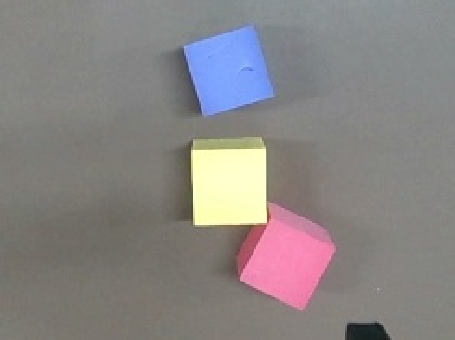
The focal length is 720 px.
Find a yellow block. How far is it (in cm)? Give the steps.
Pixel: (225, 166)
Opposite edges: (229, 140), (229, 223)
Size in the image = 223 − 140 = 83 px
Actual size ≈ 6.8 cm
Depth = focal length × actual size / size in the image = 720 × 6.8 / 83 = 59.0 cm
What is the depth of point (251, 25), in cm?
62.8
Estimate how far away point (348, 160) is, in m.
0.631
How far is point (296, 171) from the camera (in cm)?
63.5
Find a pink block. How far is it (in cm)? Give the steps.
Pixel: (283, 259)
Opposite edges: (266, 292), (303, 217)
Size in the image = √((303 − 266)² + (292 − 217)²) = 84 px
Actual size ≈ 6.9 cm
Depth = focal length × actual size / size in the image = 720 × 6.9 / 84 = 59.1 cm
